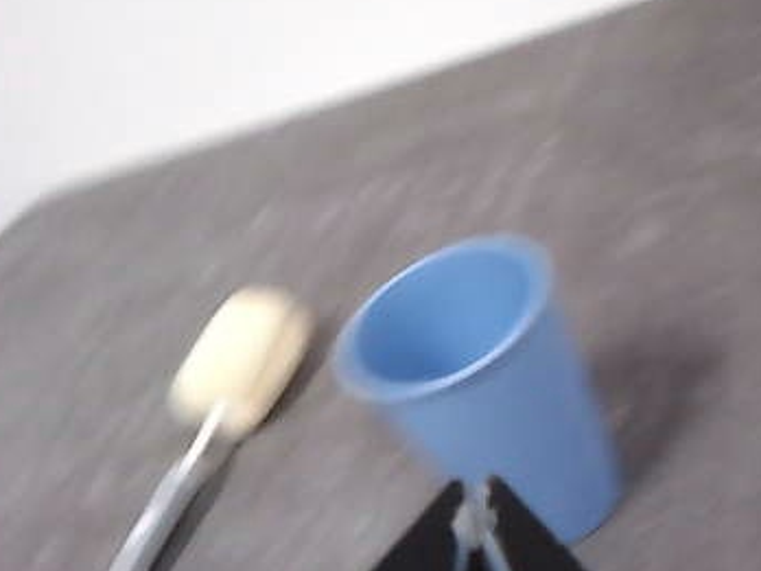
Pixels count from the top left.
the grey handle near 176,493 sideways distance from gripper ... left 6 in
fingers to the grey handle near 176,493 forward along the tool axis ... 13 in
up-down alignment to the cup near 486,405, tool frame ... down 3 in
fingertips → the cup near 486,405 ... 8 in
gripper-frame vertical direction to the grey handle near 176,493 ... down
